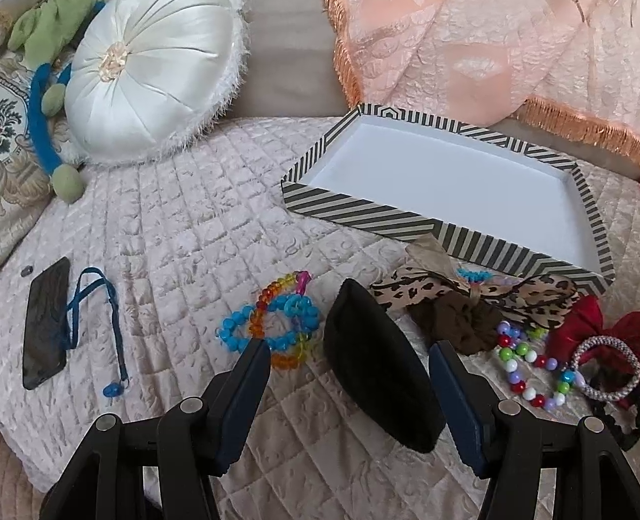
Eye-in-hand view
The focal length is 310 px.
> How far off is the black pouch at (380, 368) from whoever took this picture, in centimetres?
15.4
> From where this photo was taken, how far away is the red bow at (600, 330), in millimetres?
165
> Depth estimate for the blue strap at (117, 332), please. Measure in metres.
0.217
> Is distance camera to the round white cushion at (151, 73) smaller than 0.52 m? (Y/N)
Y.
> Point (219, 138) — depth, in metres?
0.455
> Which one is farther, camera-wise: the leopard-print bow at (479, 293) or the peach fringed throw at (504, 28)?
peach fringed throw
